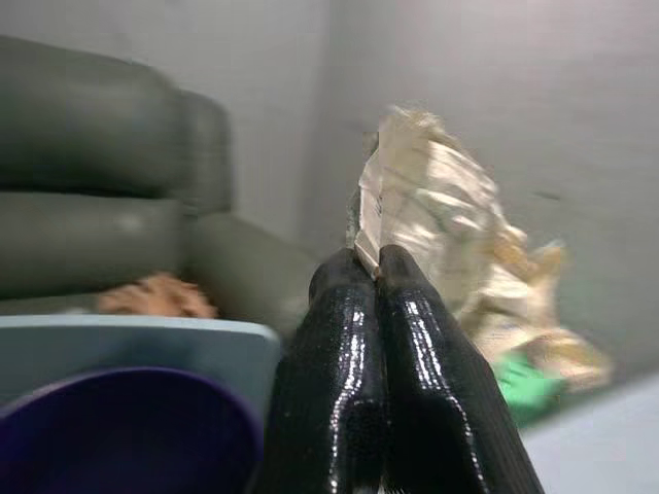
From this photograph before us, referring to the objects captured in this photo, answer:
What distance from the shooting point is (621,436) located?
29.8 cm

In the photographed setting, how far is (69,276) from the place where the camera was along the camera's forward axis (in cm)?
93.3

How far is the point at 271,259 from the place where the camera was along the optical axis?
916mm

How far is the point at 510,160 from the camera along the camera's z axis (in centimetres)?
88.4

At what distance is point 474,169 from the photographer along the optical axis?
0.527 ft

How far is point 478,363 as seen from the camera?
0.063 metres

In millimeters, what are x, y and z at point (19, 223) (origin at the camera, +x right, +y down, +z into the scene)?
(-670, -34, 904)

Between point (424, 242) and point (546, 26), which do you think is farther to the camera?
point (546, 26)

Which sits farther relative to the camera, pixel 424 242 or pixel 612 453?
pixel 612 453

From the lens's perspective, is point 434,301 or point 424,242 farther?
point 424,242

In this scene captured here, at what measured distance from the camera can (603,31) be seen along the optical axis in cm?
78.8

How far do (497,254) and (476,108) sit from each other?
34.78 inches

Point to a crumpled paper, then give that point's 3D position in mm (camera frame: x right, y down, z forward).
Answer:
(443, 216), at (41, -8, 151)

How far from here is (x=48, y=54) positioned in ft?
3.215

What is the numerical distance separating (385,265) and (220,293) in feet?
2.817

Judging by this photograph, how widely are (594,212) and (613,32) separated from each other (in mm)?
334

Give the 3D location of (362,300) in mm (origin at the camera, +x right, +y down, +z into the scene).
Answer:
(6, 10, 71)

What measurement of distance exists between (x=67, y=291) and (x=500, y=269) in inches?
40.21
